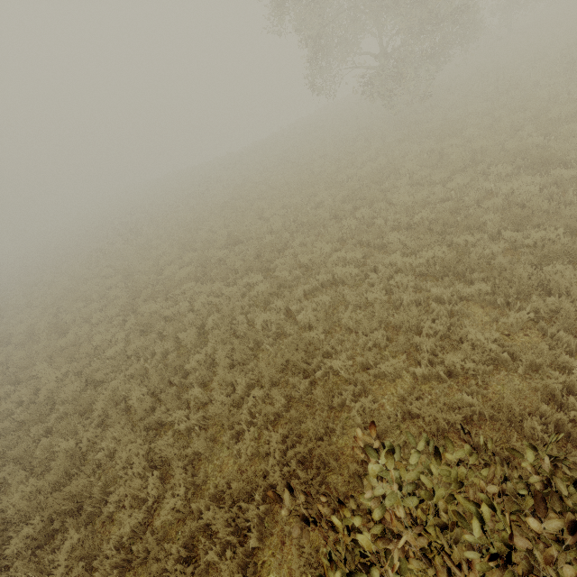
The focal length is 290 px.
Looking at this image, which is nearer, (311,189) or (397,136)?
(311,189)

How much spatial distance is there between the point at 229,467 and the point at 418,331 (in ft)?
14.5

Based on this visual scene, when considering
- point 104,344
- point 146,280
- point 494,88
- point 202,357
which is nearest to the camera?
point 202,357

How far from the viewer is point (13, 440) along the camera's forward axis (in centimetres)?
762

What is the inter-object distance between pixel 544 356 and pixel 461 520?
4230 millimetres

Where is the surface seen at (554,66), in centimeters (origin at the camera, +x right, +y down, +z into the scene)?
(1277, -1065, 1383)

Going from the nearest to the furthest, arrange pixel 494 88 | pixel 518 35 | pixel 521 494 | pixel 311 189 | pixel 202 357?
pixel 521 494 → pixel 202 357 → pixel 311 189 → pixel 494 88 → pixel 518 35

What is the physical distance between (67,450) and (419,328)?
8.31m

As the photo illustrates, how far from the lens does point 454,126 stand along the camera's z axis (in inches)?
485

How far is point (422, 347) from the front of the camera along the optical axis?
517cm

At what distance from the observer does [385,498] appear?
179 cm

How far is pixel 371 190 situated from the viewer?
11.3 meters

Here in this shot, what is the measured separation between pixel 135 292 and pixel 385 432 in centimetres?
1151

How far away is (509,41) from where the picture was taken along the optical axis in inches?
861

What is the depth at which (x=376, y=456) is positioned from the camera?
192 centimetres

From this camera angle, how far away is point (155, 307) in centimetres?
1046

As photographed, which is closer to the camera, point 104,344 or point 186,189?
point 104,344

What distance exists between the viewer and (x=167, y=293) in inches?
462

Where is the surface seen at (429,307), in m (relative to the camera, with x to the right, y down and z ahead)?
(3.04, 0.42, 6.21)

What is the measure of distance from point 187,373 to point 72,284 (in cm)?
1544

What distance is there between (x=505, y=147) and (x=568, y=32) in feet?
53.0

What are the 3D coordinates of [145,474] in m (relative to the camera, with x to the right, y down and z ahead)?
(-2.70, 3.52, 5.46)

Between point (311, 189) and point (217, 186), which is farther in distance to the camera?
point (217, 186)
